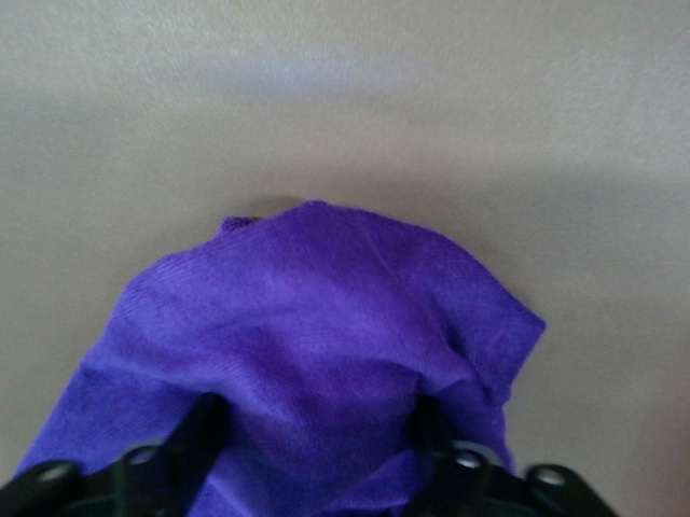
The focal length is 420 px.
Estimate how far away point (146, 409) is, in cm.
13.6
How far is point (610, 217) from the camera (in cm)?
13.7
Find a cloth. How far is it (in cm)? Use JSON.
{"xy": [321, 315], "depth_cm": 11.7}
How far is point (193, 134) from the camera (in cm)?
13.3
